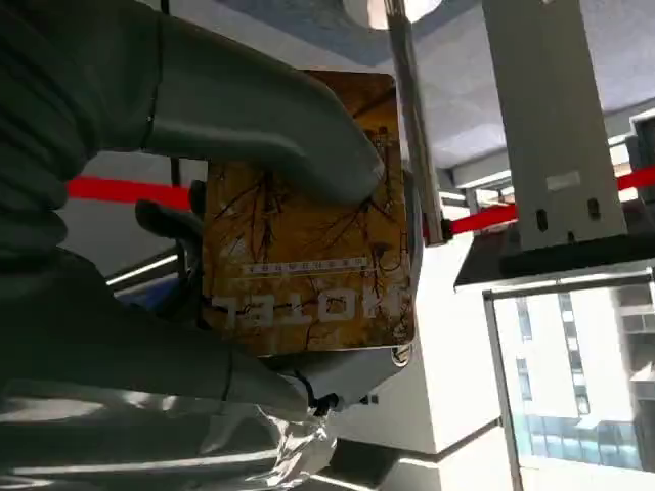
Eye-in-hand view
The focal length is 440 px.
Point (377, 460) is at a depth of 289 centimetres.
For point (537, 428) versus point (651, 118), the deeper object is point (537, 428).
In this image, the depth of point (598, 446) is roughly 294 centimetres.
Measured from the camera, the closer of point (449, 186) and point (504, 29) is point (504, 29).
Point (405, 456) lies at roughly 287 centimetres from the camera.
